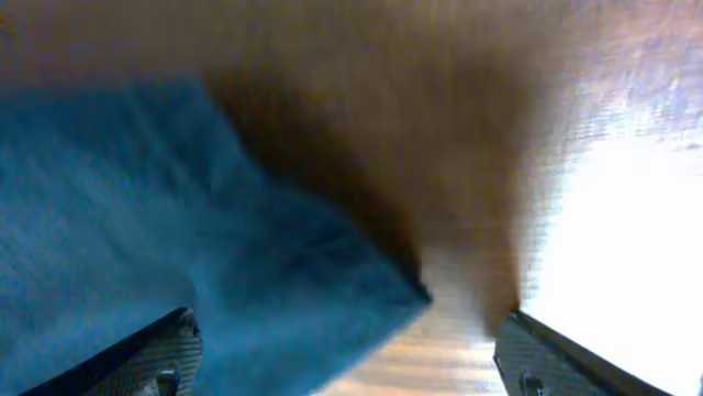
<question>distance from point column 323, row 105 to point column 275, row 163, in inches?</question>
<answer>0.8 in</answer>
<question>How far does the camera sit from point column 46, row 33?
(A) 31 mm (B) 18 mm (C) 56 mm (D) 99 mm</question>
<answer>D</answer>
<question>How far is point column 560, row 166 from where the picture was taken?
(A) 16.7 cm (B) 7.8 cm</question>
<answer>B</answer>
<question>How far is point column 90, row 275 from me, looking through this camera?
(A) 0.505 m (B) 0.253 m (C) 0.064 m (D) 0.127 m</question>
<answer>D</answer>
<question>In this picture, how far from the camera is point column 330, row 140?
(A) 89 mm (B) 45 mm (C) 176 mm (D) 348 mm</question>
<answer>A</answer>
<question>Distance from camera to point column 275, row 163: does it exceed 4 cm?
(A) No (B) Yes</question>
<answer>B</answer>
